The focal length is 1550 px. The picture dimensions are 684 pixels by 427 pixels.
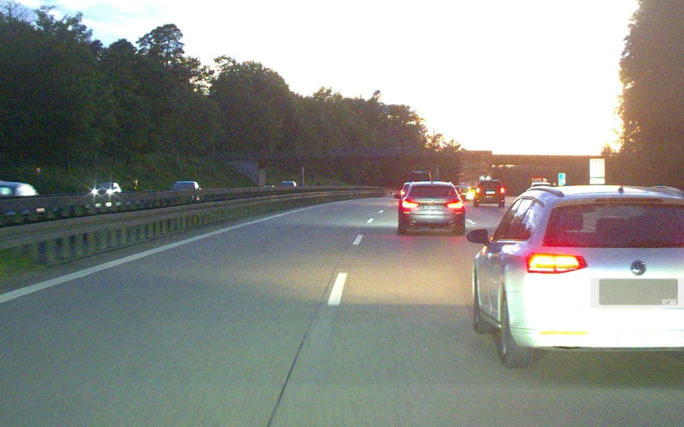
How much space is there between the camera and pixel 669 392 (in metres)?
11.0

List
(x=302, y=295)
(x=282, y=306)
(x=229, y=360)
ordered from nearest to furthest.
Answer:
1. (x=229, y=360)
2. (x=282, y=306)
3. (x=302, y=295)

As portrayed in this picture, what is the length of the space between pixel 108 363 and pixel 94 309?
15.9 feet

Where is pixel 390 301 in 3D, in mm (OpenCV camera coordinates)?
(595, 1060, 18739)

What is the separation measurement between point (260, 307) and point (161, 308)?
1140 millimetres

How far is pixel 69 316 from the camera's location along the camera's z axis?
1654 cm

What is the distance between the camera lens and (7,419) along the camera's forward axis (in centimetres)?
958

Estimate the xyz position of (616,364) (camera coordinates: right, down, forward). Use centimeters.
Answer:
(176, 96, 993)

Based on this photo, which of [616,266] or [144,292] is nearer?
[616,266]

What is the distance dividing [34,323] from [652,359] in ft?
25.6

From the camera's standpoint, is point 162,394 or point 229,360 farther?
point 229,360

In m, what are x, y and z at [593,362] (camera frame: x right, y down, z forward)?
(1.62, 0.95, 10.00)

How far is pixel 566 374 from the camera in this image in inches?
412

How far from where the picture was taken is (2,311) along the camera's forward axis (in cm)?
1698

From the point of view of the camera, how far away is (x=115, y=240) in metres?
33.3

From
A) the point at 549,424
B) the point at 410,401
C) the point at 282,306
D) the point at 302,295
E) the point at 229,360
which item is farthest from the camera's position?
the point at 302,295

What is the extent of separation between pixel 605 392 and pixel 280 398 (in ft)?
7.35

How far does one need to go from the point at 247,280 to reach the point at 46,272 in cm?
375

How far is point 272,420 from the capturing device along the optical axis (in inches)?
378

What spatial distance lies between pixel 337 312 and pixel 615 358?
7.41m

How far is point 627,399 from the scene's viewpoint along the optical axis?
34.5 feet

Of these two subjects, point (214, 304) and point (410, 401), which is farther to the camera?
point (214, 304)

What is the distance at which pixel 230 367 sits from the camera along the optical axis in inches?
481
